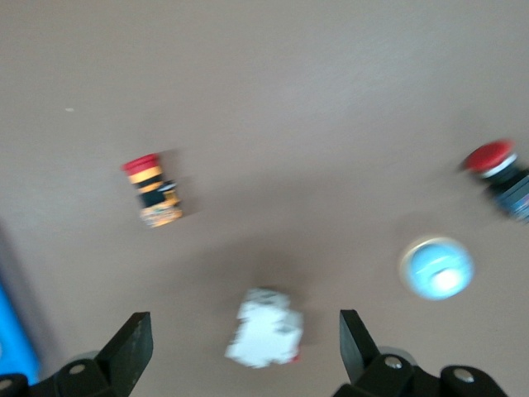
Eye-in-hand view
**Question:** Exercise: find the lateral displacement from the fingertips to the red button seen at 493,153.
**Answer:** It's 226 millimetres to the right.

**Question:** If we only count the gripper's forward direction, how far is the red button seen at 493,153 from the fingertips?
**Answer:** 144 millimetres along the approach axis.

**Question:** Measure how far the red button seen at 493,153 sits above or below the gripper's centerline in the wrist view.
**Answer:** 87 millimetres up in the wrist view.

